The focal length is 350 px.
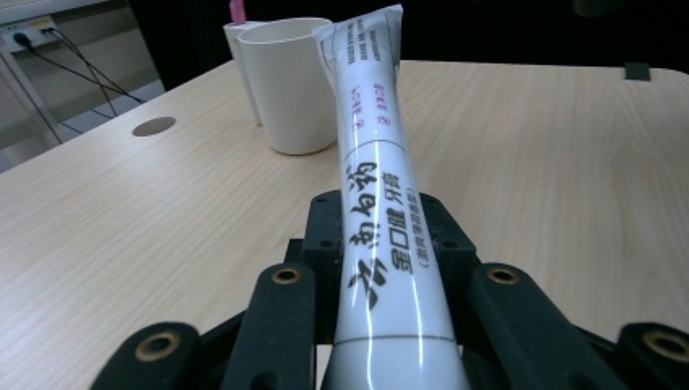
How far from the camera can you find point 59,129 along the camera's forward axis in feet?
4.381

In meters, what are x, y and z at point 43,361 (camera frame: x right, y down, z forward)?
(-0.153, 0.084, 0.178)

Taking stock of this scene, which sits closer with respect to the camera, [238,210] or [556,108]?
[238,210]

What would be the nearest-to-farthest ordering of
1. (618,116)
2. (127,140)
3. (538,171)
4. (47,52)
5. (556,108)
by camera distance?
1. (538,171)
2. (618,116)
3. (556,108)
4. (127,140)
5. (47,52)

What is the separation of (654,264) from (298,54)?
0.815ft

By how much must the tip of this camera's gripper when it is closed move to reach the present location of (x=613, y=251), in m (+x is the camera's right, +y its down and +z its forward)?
(0.138, 0.023, 0.078)

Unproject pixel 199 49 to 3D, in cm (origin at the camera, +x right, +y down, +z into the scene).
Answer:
(-52.7, -52.9, 127.1)

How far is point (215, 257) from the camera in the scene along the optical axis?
223 mm

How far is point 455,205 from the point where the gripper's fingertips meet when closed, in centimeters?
13.8

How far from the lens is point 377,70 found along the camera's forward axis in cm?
11.0

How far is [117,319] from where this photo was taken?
0.194 meters

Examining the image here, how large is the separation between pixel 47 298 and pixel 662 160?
1.363 ft

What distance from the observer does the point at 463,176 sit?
260 millimetres

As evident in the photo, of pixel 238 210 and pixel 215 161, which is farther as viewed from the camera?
pixel 215 161

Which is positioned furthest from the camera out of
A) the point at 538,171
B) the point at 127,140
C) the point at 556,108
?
the point at 127,140

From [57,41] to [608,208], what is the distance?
1674 millimetres

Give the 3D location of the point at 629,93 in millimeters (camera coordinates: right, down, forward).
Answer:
(271, -97, 332)

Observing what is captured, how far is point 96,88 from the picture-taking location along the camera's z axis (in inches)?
55.18

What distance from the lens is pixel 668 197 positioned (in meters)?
0.219

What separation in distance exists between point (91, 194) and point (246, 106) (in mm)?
187

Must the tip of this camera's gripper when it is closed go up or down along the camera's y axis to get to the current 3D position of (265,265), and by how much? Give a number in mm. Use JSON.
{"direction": "down", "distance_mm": 35}

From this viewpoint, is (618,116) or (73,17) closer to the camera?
(618,116)

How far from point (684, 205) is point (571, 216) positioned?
67 millimetres

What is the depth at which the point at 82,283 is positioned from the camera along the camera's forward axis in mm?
218

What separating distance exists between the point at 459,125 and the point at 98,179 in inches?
13.15

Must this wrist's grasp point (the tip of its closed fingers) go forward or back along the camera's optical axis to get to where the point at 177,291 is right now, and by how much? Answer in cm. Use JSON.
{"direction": "forward", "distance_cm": 9.1}

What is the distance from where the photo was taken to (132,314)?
0.195 metres
